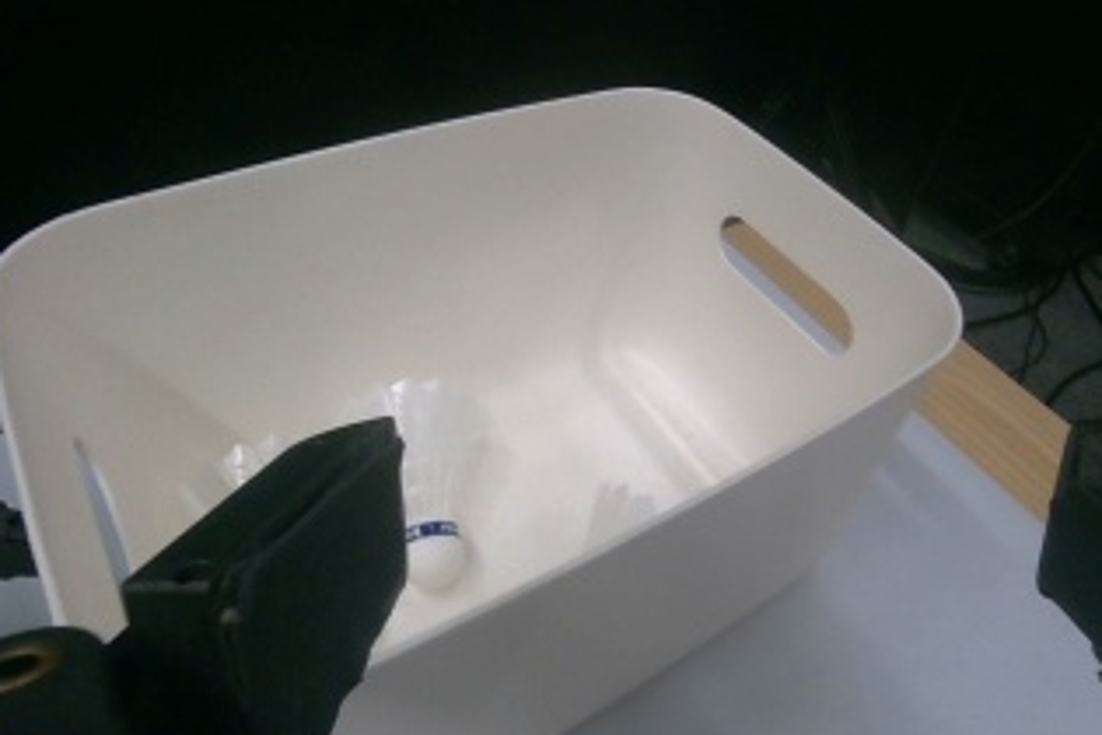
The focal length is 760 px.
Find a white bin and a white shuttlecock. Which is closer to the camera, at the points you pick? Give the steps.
White bin: pixel (484, 253), depth: about 33.3 cm
White shuttlecock: pixel (439, 411), depth: about 36.7 cm
Compare the depths: 33.3 < 36.7
Answer: white bin
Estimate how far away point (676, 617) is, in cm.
25.0
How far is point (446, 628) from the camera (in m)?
0.16
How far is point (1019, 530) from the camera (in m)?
0.37
